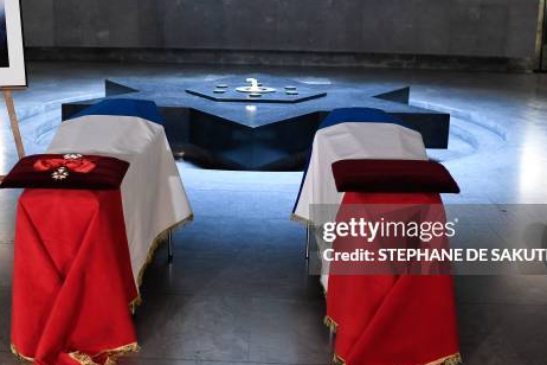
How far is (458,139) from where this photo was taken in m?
8.21

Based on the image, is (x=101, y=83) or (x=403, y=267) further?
(x=101, y=83)

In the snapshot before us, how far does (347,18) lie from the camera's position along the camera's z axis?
12469 mm

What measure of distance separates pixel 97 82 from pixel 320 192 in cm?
749

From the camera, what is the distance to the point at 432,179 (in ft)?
9.33

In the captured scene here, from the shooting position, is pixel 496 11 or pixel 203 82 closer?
pixel 203 82

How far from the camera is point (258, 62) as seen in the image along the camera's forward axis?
12914mm

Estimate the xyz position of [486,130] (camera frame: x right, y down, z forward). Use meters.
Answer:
(2.38, -0.58, 8.28)

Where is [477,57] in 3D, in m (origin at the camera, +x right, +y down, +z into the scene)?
(3.62, -2.22, 13.07)

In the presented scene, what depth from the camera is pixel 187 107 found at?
6.73 metres

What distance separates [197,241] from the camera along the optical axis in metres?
4.19

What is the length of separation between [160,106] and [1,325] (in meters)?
3.87

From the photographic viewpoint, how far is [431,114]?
22.0 feet

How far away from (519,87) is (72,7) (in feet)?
24.4

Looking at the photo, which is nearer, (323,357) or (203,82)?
(323,357)

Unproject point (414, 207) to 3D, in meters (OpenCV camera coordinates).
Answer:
(0.54, 0.10, 2.84)

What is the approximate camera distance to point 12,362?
2810 mm

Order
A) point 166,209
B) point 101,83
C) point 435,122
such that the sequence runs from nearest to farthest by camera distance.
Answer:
1. point 166,209
2. point 435,122
3. point 101,83

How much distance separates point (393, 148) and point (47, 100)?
642 centimetres

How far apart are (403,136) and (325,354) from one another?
42.3 inches

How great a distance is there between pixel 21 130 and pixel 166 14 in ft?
18.4

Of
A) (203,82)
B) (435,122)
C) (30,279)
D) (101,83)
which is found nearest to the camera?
(30,279)

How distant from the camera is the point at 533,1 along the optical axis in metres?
12.5
